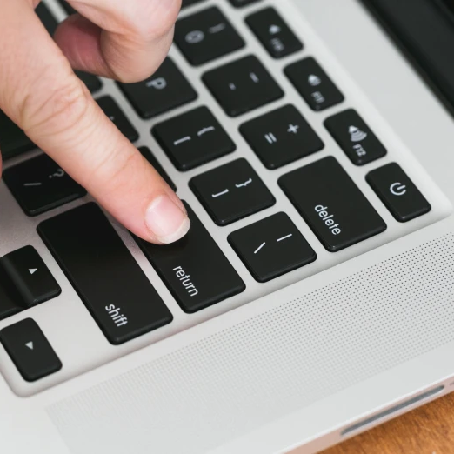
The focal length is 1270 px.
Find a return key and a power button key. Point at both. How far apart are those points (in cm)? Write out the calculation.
Return key: pixel (194, 268), depth ≈ 34.2 cm
Power button key: pixel (398, 192), depth ≈ 35.3 cm
Offset in the image plane ≈ 6.1 cm
Depth offset = 35.3 − 34.2 = 1.1 cm
Straight-line distance = √(offset in the image plane² + depth offset²) = √(6.1² + 1.1²) = 6.2 cm
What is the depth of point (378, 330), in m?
0.33
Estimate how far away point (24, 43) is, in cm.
31.0
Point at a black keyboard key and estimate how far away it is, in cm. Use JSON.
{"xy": [103, 274], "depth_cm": 34.2}
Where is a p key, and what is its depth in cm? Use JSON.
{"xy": [159, 91], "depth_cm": 37.7}
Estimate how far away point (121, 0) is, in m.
0.32
